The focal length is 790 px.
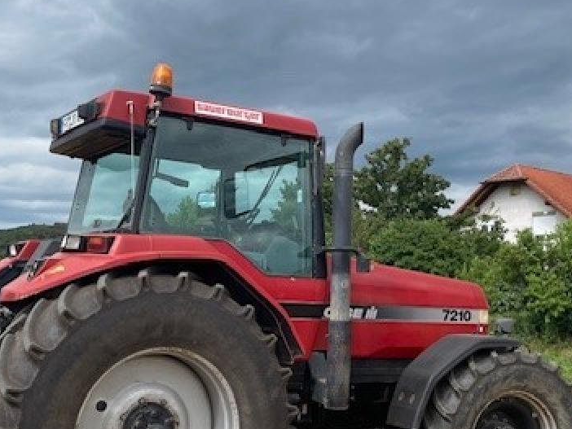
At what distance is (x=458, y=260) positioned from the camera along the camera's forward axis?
2704 centimetres

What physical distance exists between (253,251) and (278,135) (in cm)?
70

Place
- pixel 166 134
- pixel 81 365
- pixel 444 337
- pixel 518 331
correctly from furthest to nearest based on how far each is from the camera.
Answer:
1. pixel 518 331
2. pixel 444 337
3. pixel 166 134
4. pixel 81 365

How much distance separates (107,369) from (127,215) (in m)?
1.01

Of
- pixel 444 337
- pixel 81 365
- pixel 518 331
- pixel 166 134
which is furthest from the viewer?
pixel 518 331

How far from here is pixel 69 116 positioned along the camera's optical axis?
14.7ft

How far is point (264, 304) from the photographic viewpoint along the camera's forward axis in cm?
391

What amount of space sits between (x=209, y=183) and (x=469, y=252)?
2481 cm

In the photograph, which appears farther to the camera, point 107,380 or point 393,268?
point 393,268

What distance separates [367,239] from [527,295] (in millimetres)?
12297

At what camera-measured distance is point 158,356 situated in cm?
361

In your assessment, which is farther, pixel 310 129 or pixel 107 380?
pixel 310 129

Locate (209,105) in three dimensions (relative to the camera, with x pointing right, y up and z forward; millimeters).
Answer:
(-413, 587, 4302)

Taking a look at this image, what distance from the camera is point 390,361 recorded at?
491 cm

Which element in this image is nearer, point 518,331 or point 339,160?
point 339,160

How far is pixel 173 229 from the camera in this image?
409 centimetres

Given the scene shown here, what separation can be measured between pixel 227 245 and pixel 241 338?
1.93 ft

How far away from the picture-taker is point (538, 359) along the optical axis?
15.6ft

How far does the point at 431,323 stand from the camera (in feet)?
16.6

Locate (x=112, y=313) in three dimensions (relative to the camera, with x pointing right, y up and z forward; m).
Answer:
(-0.74, -0.42, 3.32)

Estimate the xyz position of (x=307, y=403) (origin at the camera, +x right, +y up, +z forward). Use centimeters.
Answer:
(13, -112, 465)

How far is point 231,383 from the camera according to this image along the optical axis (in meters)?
3.59

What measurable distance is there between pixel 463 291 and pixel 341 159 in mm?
1585
